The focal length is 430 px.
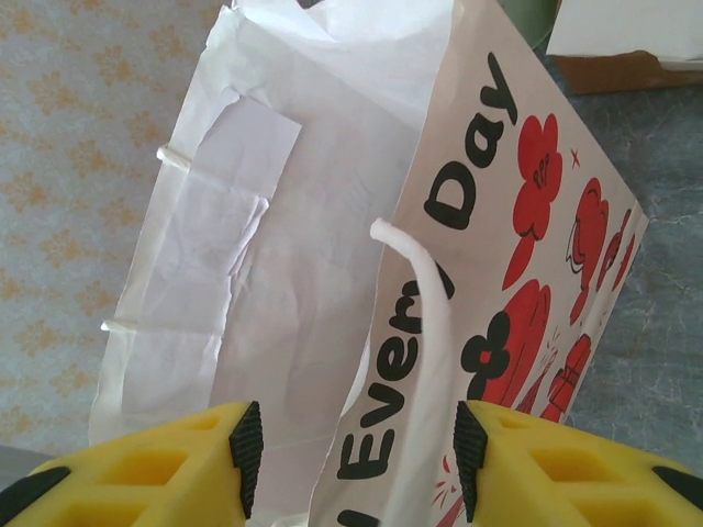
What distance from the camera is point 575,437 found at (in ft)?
0.23

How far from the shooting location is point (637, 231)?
0.27 m

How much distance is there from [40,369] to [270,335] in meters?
0.63

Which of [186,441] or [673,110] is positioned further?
[673,110]

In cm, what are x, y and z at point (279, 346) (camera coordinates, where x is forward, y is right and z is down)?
(24.6, -4.4, 5.0)

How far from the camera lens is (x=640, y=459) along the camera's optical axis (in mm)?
65

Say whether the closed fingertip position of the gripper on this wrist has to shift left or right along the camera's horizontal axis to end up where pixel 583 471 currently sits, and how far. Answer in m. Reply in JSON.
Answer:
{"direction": "right", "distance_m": 0.037}

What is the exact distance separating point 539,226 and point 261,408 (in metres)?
0.18

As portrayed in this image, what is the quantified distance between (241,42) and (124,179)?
608 millimetres

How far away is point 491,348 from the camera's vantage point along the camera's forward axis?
0.14 m

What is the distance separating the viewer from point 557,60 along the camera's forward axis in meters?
0.29

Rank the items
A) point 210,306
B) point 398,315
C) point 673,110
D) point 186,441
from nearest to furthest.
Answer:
point 186,441, point 398,315, point 210,306, point 673,110

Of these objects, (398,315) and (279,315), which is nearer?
(398,315)

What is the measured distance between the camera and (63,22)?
58.0 cm

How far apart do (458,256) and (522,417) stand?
0.153ft

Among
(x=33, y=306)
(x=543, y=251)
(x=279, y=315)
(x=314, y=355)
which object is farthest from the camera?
(x=33, y=306)

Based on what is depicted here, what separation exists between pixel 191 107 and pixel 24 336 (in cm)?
65.7

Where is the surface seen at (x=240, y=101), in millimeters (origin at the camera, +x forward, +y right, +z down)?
(181, -49, -67)

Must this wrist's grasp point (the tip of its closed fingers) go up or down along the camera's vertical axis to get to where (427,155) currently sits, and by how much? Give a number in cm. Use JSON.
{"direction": "up", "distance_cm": 5.9}

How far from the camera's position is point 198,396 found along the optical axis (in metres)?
0.22

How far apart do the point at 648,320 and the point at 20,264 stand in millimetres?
753

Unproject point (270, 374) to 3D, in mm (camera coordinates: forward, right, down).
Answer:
(246, -49, 66)

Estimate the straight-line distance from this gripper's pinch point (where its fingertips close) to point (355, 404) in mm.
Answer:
11

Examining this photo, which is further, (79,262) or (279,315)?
(79,262)

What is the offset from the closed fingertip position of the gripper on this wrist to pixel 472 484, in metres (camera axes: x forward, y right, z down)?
(-0.012, 0.022, 0.008)

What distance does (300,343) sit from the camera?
25.5 centimetres

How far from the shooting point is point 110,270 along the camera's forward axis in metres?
0.70
